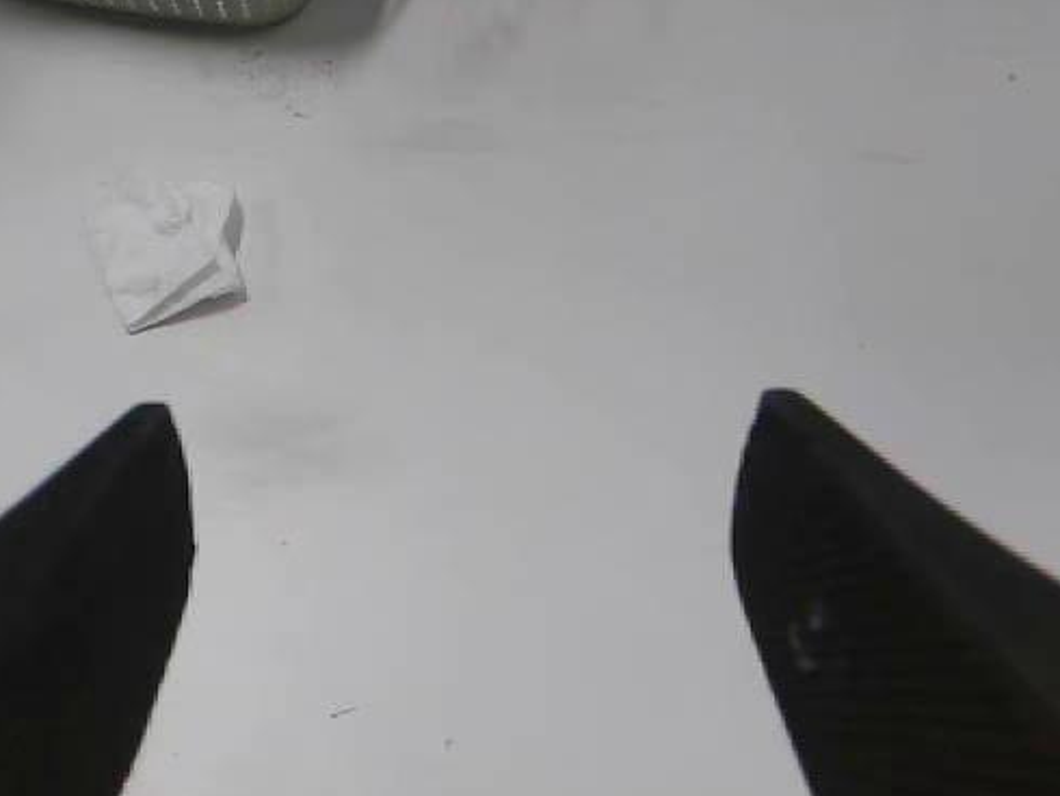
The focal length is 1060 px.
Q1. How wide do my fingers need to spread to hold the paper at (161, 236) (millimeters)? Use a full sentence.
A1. The estimated width of the paper at (161, 236) is 54 millimeters.

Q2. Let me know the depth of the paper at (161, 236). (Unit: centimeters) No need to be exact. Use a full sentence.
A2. In camera coordinates, the paper at (161, 236) has a depth of 40 centimeters.

